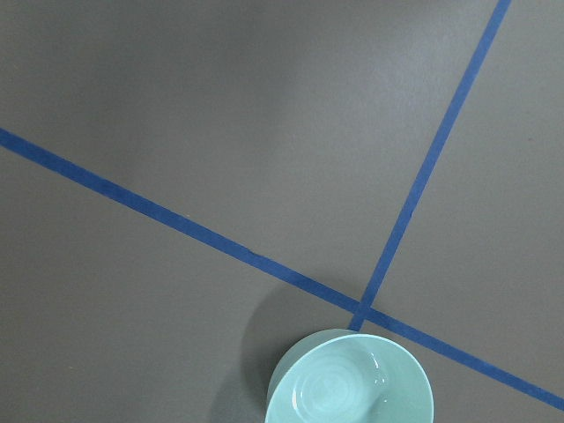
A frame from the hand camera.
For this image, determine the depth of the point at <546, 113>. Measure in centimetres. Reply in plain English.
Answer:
The point at <546, 113> is at a depth of 33.4 cm.
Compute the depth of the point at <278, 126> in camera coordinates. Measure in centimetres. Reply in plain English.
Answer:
The point at <278, 126> lies at roughly 28.8 cm from the camera.
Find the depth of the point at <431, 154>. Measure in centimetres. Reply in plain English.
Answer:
Looking through the camera, the point at <431, 154> is about 31.4 cm away.
